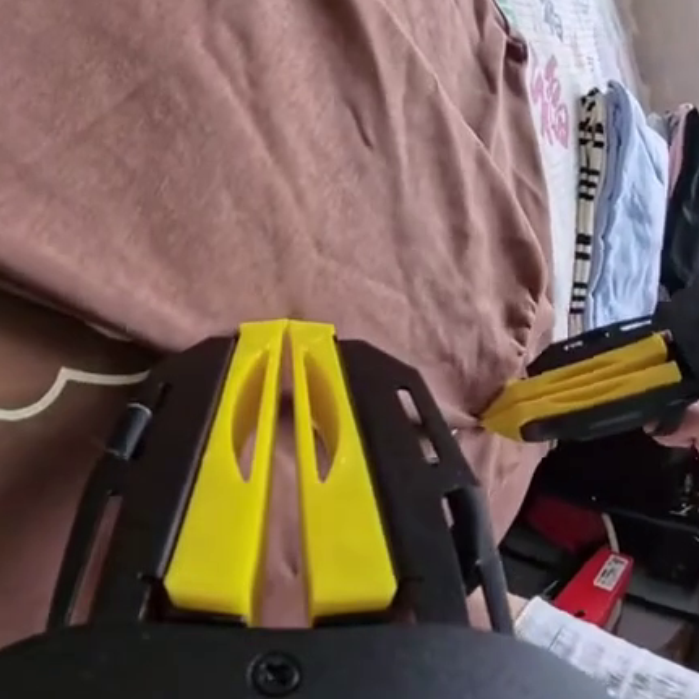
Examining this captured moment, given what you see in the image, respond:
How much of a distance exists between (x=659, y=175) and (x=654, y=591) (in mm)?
1251

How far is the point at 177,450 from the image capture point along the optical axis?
0.265 ft

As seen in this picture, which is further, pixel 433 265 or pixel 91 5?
pixel 433 265

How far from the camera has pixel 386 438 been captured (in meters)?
0.09

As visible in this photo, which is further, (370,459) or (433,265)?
(433,265)

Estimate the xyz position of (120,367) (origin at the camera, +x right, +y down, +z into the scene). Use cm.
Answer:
(-7.3, 0.7, 13.4)

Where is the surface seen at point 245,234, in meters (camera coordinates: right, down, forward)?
(-0.038, -0.043, 0.162)

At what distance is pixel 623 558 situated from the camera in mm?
942

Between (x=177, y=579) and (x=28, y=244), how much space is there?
9.5 centimetres

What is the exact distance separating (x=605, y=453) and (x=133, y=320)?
131.5 centimetres

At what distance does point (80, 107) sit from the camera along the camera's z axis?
0.361ft

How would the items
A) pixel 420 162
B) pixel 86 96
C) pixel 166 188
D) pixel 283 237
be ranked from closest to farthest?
1. pixel 86 96
2. pixel 166 188
3. pixel 283 237
4. pixel 420 162

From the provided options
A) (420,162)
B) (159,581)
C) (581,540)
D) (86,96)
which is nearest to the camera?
(159,581)

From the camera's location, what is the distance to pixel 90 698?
4.0 cm

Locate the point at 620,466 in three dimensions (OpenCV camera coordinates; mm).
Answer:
(743, 321, 1122)

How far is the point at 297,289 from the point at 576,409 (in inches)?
6.92

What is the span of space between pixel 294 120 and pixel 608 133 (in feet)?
1.67

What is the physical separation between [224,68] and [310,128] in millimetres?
48

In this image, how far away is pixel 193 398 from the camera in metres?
0.09

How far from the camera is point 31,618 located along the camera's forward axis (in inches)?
4.54

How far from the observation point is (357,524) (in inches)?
2.91

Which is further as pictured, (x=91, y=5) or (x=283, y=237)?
(x=283, y=237)

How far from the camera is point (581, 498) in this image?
46.54 inches
